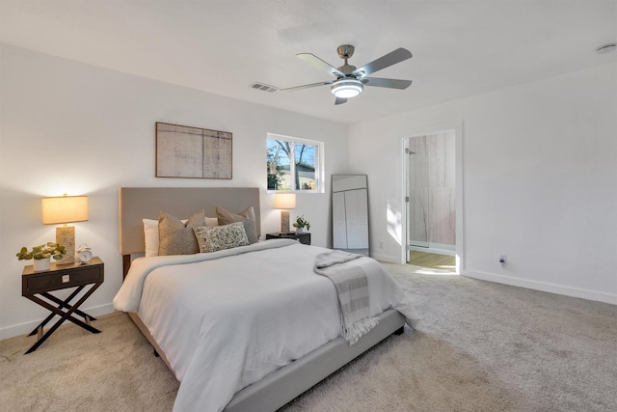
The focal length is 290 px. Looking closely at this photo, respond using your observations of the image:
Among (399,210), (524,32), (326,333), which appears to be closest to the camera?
(326,333)

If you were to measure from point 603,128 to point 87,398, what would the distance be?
210 inches

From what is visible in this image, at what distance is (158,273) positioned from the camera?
2.33m

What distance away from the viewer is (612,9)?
7.15ft

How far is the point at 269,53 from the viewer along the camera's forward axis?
2781 millimetres

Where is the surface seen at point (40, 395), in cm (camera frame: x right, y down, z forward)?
(-172, 122, 187)

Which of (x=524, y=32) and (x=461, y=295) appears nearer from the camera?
(x=524, y=32)

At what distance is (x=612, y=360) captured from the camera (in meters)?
2.18

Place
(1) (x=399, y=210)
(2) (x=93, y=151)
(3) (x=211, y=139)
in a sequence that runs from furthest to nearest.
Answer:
(1) (x=399, y=210) → (3) (x=211, y=139) → (2) (x=93, y=151)

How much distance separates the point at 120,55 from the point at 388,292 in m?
3.36

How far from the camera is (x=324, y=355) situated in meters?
1.89

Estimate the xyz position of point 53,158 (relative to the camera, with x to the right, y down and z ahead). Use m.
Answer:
(-2.49, -0.46, 2.83)

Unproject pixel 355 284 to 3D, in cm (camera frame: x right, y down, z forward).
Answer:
(36, 61, 225)

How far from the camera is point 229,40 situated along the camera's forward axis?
254cm

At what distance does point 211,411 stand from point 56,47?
332cm

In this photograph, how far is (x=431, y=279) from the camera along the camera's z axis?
167 inches

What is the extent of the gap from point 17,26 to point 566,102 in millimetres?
5539

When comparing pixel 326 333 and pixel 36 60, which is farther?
pixel 36 60

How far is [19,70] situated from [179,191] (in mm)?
1742

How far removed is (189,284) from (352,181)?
13.2ft

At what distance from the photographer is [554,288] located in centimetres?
359

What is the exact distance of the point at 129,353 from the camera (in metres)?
2.35
